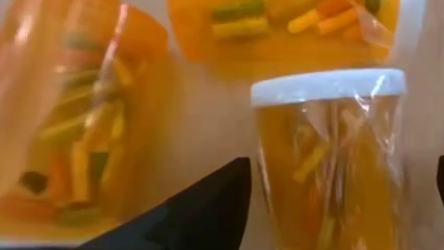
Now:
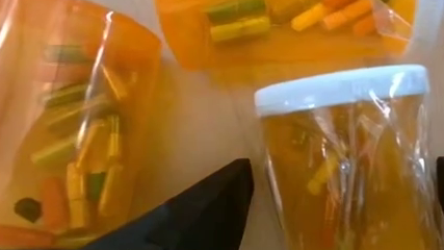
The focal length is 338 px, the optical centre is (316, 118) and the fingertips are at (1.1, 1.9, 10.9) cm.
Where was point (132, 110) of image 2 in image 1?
[137, 98]
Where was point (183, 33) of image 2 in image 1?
[189, 30]
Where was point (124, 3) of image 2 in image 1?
out of view
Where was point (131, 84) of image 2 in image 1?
[139, 73]
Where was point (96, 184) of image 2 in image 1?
[99, 163]
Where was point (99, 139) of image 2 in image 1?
[104, 121]
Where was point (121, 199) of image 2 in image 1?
[121, 177]
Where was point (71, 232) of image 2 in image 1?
[73, 205]
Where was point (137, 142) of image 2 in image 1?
[140, 127]
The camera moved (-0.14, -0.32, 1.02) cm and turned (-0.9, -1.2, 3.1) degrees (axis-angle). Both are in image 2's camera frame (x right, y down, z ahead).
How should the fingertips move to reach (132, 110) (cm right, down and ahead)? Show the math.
Same point in image 1: (137, 98)
Lens distortion: small
With the camera's turn undone = (137, 98) rotated by (0.9, 1.2, -3.1) degrees = (145, 102)
Parallax in x = 145 - 132 = 13 px
Pixels from centre = 145 - 316 = -171 px
Depth = (focal length · move right - pixels from centre · move ahead) / parallax = (338 · (-0.14) - (-171) · 1.02) / 13 = (-47.32 - (-174.42)) / 13 = 127.1 / 13 = 9.8 cm
Right of the camera = (x - centre x) · depth / focal length = (132 - 316) · 9.8 / 338 = -5.3 cm
Down from the camera = (y - centre y) · depth / focal length = (110 - 118) · 9.8 / 338 = -0.2 cm
Offset = (right, down, depth) - fingertips = (-5.3, -0.2, 9.8) - (1.1, 1.9, 10.9) = (-6.4, -2.1, -1.1) cm
Would closing now pinch that exact spot? no
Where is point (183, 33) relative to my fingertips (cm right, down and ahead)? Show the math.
Same point in image 1: (189, 30)
Lens distortion: small
With the camera's turn undone = (189, 30) rotated by (0.9, 1.2, -3.1) degrees = (192, 32)
Parallax in x = 192 - 183 = 9 px, too small to triangulate
Estimated depth ≈ 9.9 cm
Right of the camera = (x - centre x) · depth / focal length = (183 - 316) · 9.9 / 338 = -3.9 cm
Down from the camera = (y - centre y) · depth / focal length = (33 - 118) · 9.9 / 338 = -2.5 cm
Offset = (right, down, depth) - fingertips = (-3.9, -2.5, 9.9) - (1.1, 1.9, 10.9) = (-5.0, -4.4, -1.0) cm
Would closing now pinch that exact spot? no
